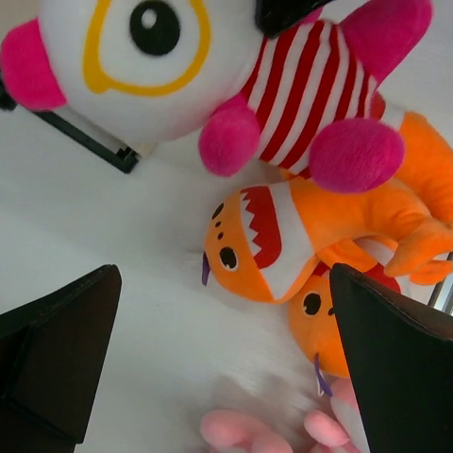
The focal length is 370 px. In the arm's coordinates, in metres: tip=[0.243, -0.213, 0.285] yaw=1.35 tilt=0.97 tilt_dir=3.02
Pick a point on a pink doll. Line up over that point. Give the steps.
Pink doll: at (243, 432)
Going straight down, the gripper lands at: (254, 267)
Error right in the image ≈ -0.016 m
Error up in the image ≈ -0.165 m
Image right, in the arm's axes = (cos(yaw), sin(yaw)) = (cos(1.35), sin(1.35)) = (0.219, 0.976)
Image up, in the arm's axes = (-sin(yaw), cos(yaw)) = (-0.976, 0.219)
Move = error right · image right + error up · image up = -0.016 · (0.219, 0.976) + (-0.165) · (-0.976, 0.219) = (0.158, -0.052) m
Target = tip + move = (0.243, -0.213) + (0.158, -0.052) = (0.401, -0.265) m
Distance to move = √(0.158² + (-0.052)²) = 0.166 m
Lined up before moving (within 0.02 m)? 0.166 ≥ 0.02, so no
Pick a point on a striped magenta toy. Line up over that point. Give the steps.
Striped magenta toy: at (197, 66)
Going straight down, the gripper lands at: (254, 267)
Error right in the image ≈ -0.010 m
Error up in the image ≈ 0.088 m
Image right, in the arm's axes = (cos(yaw), sin(yaw)) = (cos(1.35), sin(1.35)) = (0.219, 0.976)
Image up, in the arm's axes = (-sin(yaw), cos(yaw)) = (-0.976, 0.219)
Move = error right · image right + error up · image up = -0.010 · (0.219, 0.976) + 0.088 · (-0.976, 0.219) = (-0.088, 0.010) m
Target = tip + move = (0.243, -0.213) + (-0.088, 0.010) = (0.155, -0.203) m
Distance to move = √((-0.088)² + 0.010²) = 0.089 m
Lined up before moving (within 0.02 m)? 0.089 ≥ 0.02, so no
